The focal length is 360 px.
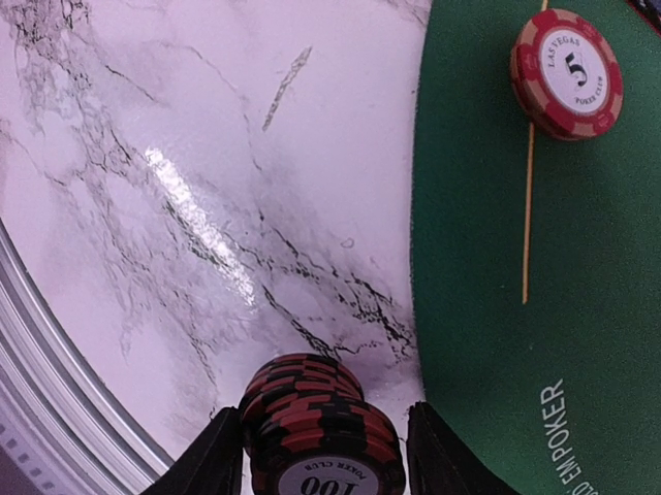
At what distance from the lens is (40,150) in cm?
10.0

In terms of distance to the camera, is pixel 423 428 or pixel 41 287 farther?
pixel 41 287

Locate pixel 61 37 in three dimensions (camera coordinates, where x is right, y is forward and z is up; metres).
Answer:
(-0.099, 0.093, 0.079)

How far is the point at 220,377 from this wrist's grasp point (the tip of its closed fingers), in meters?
0.040

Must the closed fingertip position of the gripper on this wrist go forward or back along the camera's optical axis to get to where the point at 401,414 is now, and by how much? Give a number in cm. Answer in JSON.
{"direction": "forward", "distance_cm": 1.8}

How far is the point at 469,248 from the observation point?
0.326 feet

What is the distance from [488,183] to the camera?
0.315 ft

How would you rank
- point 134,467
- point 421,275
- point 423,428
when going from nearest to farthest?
point 423,428
point 421,275
point 134,467

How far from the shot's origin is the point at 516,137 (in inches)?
3.67

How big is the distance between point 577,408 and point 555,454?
0.95 inches

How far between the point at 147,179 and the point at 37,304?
0.251ft

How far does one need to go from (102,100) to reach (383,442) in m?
0.131

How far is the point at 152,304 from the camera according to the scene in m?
0.108

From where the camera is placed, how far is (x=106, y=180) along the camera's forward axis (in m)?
0.102

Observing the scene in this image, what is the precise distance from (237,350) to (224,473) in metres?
0.042

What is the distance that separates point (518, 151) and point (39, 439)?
24.7 cm

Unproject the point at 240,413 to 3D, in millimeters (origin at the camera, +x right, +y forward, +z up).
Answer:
(-24, 93, -48)

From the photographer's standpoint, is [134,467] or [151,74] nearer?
[151,74]

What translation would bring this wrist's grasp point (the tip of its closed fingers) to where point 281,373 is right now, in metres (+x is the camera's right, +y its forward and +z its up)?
(-0.013, 0.004, 0.015)

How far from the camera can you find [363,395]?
10.9 centimetres

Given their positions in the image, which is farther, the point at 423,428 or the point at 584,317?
the point at 584,317

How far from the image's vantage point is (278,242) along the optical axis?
0.338 ft

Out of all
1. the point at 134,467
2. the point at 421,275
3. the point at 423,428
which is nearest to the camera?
the point at 423,428

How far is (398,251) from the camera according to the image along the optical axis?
4.02 inches

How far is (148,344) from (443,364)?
0.327 ft

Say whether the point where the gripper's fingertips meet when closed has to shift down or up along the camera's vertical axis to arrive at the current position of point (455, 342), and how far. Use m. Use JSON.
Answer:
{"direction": "up", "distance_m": 0.021}

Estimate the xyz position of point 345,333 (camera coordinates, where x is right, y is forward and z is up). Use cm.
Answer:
(0.7, 10.7, -2.7)
